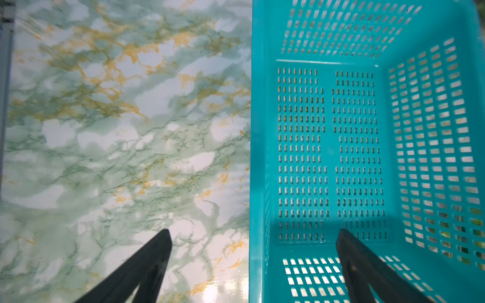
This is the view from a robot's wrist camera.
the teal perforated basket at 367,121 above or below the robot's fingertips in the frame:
above
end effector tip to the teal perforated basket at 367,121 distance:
28.3cm
